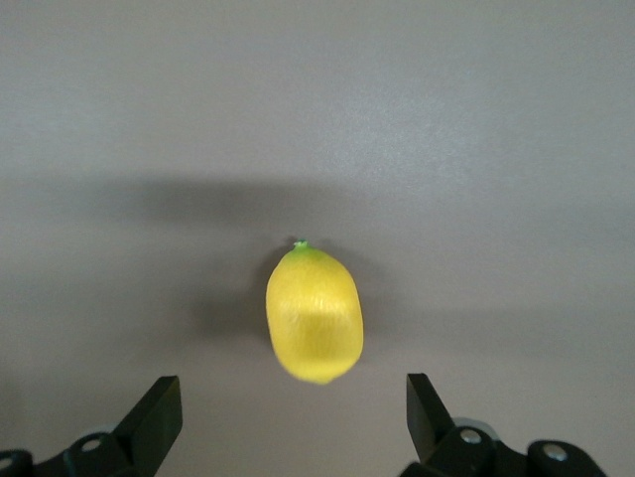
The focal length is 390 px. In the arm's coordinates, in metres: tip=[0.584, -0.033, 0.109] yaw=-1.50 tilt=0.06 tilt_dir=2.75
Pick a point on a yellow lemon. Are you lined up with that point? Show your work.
Yellow lemon: pixel (315, 314)
Where the gripper would land: (303, 324)
Error right in the picture ~ 0.007 m
Error up in the picture ~ 0.006 m
Picture right, in the arm's axes = (cos(yaw), sin(yaw)) = (cos(-1.50), sin(-1.50)) = (0.071, -0.997)
Picture up, in the arm's axes = (-sin(yaw), cos(yaw)) = (0.997, 0.071)
Move = error right * picture right + error up * picture up = 0.007 * (0.071, -0.997) + 0.006 * (0.997, 0.071) = (0.006, -0.007) m
Target = tip + move = (0.584, -0.033) + (0.006, -0.007) = (0.590, -0.040) m
Distance to move = sqrt(0.006**2 + (-0.007)**2) = 0.009 m
Lined up (within 0.02 m)? 0.009 < 0.02, so yes
